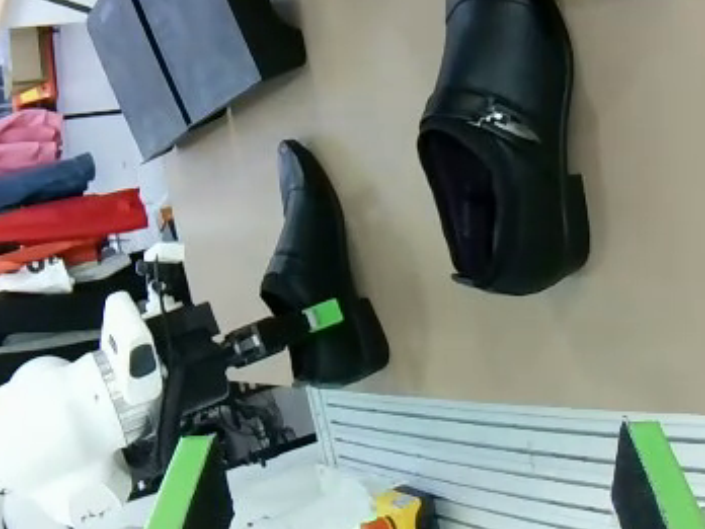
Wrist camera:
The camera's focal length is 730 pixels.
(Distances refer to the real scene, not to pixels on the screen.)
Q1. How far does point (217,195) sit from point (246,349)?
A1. 43.0 centimeters or so.

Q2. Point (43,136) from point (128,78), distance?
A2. Estimated: 135.4 centimeters.

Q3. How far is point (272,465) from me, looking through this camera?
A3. Roughly 144.0 centimeters.

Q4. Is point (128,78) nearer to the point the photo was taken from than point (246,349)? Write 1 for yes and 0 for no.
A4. 0

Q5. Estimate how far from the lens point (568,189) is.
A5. Somewhere near 49.3 centimeters.

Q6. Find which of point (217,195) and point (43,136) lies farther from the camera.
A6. Point (43,136), I'd say.

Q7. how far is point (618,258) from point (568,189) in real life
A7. Roughly 6.0 centimeters.

